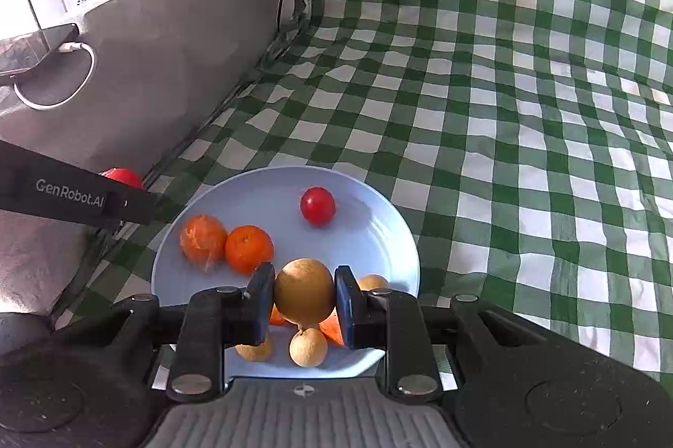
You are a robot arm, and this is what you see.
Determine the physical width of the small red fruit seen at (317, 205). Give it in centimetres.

Around 3.0 cm across.

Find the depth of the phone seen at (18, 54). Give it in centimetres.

Looks like 26.7 cm.

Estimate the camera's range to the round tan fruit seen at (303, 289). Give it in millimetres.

Approximately 117 mm.

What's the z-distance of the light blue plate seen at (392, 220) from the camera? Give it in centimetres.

That's 29.7 cm.

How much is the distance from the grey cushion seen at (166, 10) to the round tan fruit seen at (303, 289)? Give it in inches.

roughly 13.8 in

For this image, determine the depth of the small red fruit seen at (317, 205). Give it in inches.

I'd estimate 12.3 in.

